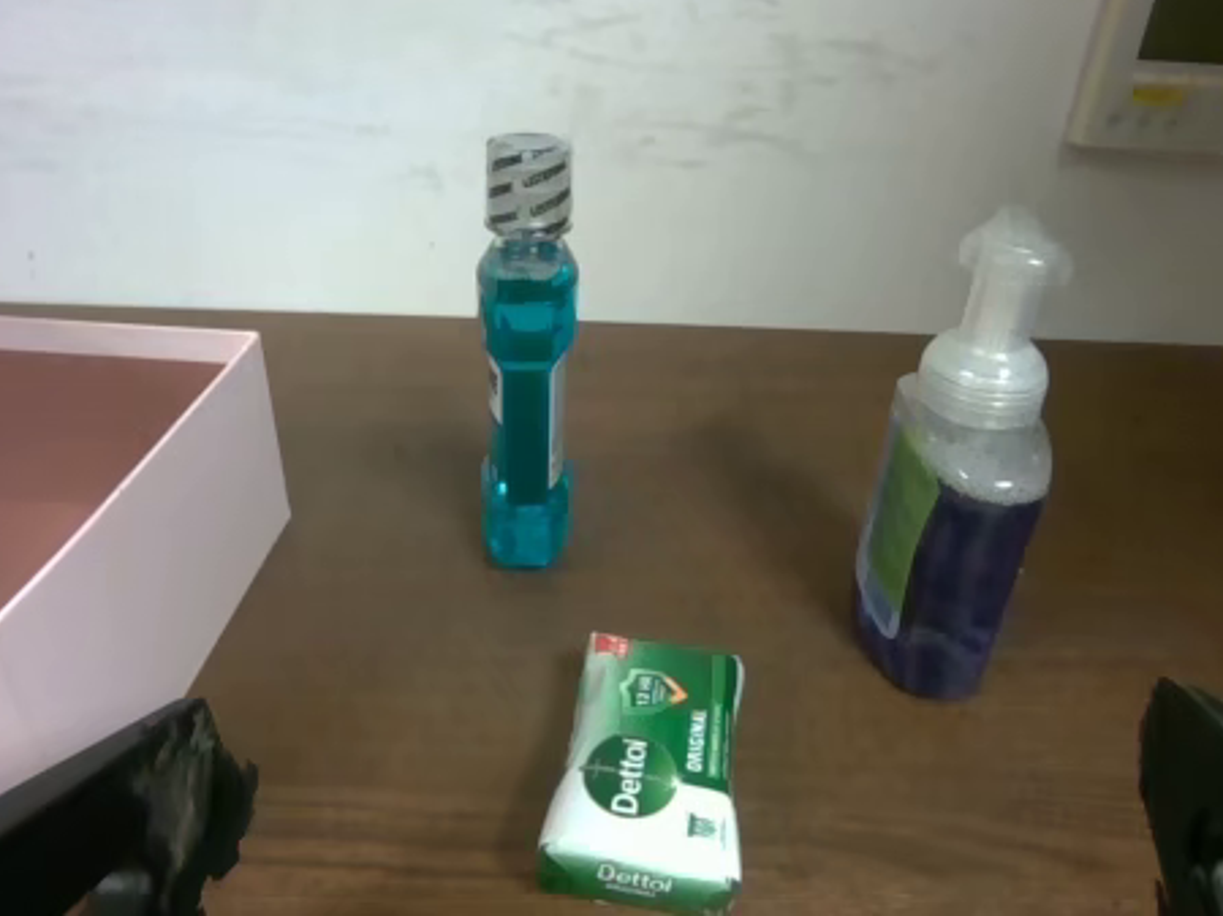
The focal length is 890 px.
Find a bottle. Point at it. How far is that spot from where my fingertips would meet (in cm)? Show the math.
Where the fingertips would meet: at (645, 747), depth ≈ 9.5 cm
Bottle: at (966, 471), depth ≈ 29.4 cm
Forward = object depth - fingertip depth = 29.4 - 9.5 = 19.9 cm
Right of the fingertips ≈ 10.7 cm
Down from the fingertips ≈ -1.9 cm
Straight-line distance = √(forward² + right² + down²) = √(19.9² + 10.7² + (-1.9)²) = 22.7 cm
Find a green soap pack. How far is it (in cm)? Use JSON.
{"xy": [640, 835], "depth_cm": 24.2}
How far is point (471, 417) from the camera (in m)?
0.500
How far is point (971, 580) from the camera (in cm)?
30.8
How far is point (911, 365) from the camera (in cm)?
60.3
